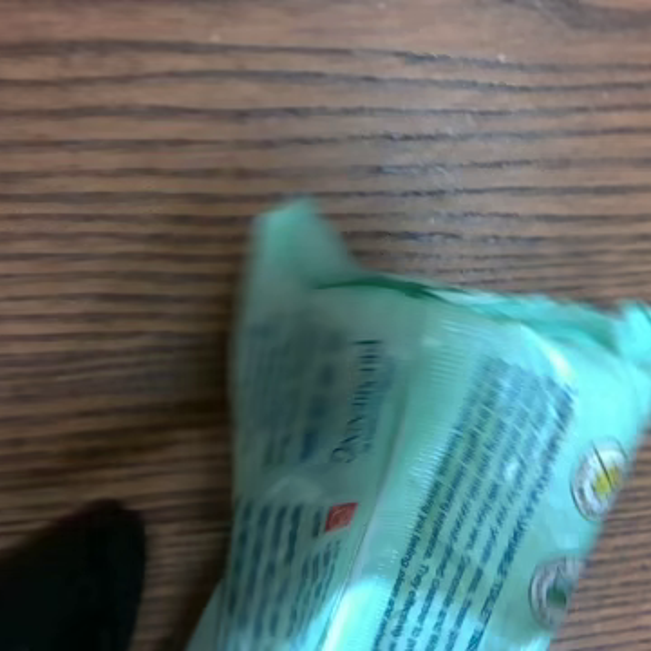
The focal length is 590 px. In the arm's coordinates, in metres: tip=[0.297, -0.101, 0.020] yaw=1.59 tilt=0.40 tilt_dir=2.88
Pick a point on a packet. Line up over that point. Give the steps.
Packet: pixel (443, 405)
Where the gripper would land: (399, 527)
Gap right in the image ≈ 0.007 m
Gap up in the image ≈ 0.021 m
Image right, in the arm's axes = (cos(yaw), sin(yaw)) = (cos(1.59), sin(1.59)) = (-0.019, 1.000)
Image up, in the arm's axes = (-sin(yaw), cos(yaw)) = (-1.000, -0.019)
Move = gap right × image right + gap up × image up = 0.007 × (-0.019, 1.000) + 0.021 × (-1.000, -0.019) = (-0.021, 0.007) m
Goal = tip + move = (0.297, -0.101) + (-0.021, 0.007) = (0.276, -0.094) m
Distance to move = √((-0.021)² + 0.007²) = 0.022 m
Already lined up (within 0.02 m)? 0.022 ≥ 0.02, so no
